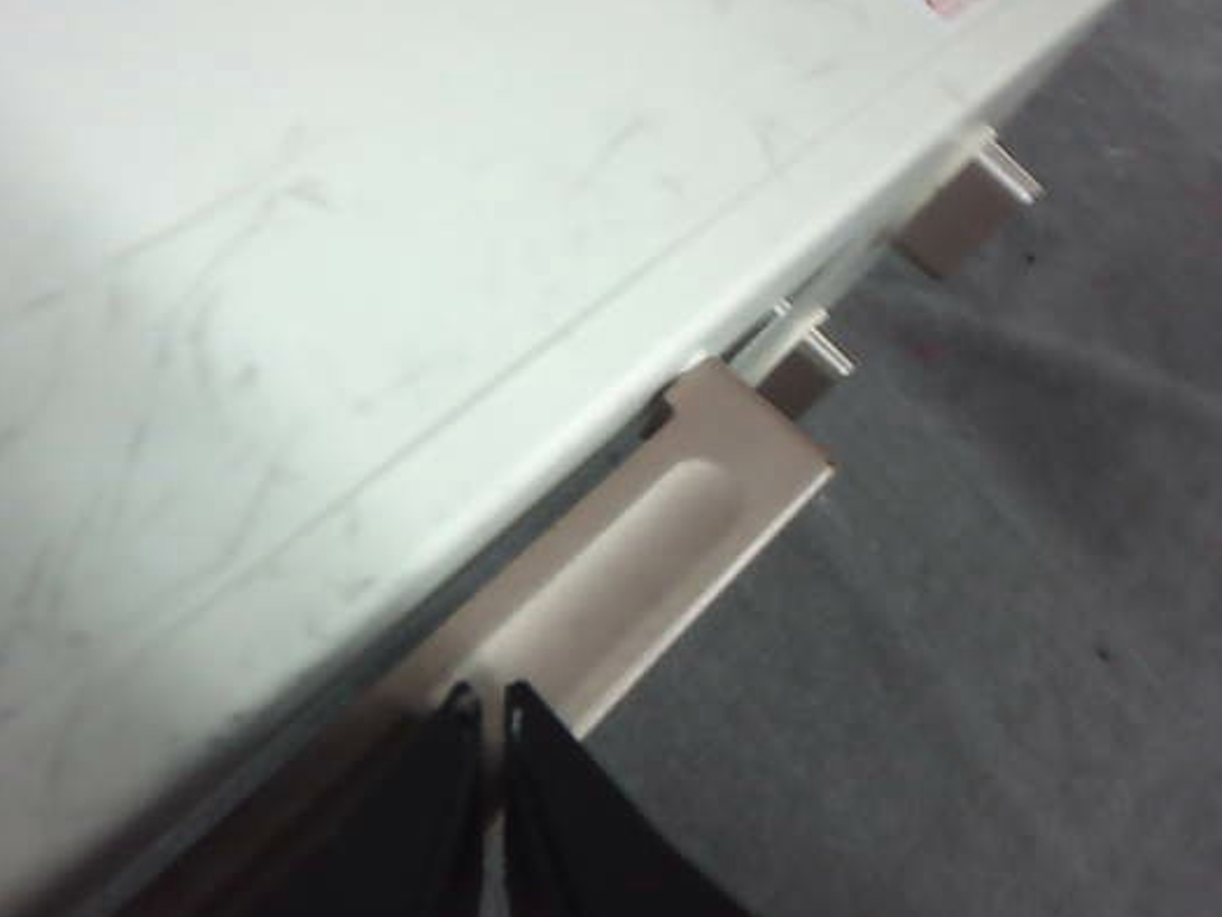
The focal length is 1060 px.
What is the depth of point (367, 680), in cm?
12.9
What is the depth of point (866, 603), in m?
0.380
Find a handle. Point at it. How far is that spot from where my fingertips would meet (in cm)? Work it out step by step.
Where the fingertips would meet: at (502, 717), depth ≈ 12.3 cm
Handle: at (663, 579), depth ≈ 14.4 cm
Ahead = object depth - fingertip depth = 14.4 - 12.3 = 2.1 cm
Right of the fingertips ≈ 2.2 cm
Down from the fingertips ≈ -1.4 cm
Total distance = √(ahead² + right² + down²) = √(2.1² + 2.2² + (-1.4)²) = 3.3 cm
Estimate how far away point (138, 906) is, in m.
0.113
